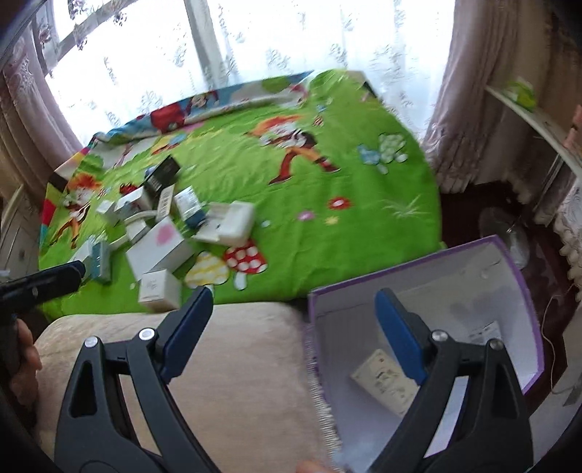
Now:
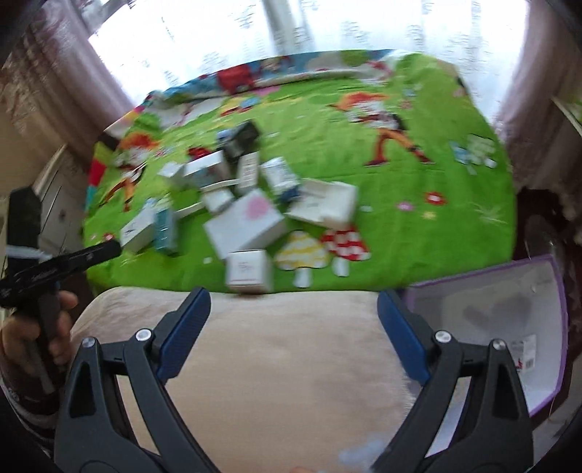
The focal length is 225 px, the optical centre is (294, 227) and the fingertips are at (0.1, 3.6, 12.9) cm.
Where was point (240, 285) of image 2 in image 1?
[148, 301]
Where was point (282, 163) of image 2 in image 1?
[190, 192]
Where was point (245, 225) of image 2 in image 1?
[155, 249]
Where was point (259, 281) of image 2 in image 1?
[162, 296]
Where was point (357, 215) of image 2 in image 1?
[254, 230]
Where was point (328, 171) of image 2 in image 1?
[233, 194]
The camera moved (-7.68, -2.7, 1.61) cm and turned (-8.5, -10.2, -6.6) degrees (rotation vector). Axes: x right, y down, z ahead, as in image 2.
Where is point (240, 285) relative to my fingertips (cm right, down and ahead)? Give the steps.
Same point in image 1: (148, 301)
Lens distortion: too large to triangulate
Depth: about 22.6 cm
Right of the camera: about -5.7 cm
Down from the camera: about 6.1 cm
From the fingertips = (right, down, depth) - fingertips = (-5.7, 6.1, 22.6) - (0.1, 3.6, 12.9) = (-5.8, 2.5, 9.7) cm
Would the fingertips close on that exact spot? no
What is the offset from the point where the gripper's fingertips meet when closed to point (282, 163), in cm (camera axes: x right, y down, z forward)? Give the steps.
Same point in image 1: (190, 192)
Lens distortion: too large to triangulate
Depth: about 32.4 cm
Right of the camera: about -1.8 cm
Down from the camera: about -9.4 cm
From the fingertips = (right, down, depth) - fingertips = (-1.8, -9.4, 32.4) - (0.1, 3.6, 12.9) = (-1.9, -13.0, 19.5) cm
Would the fingertips close on that exact spot? no
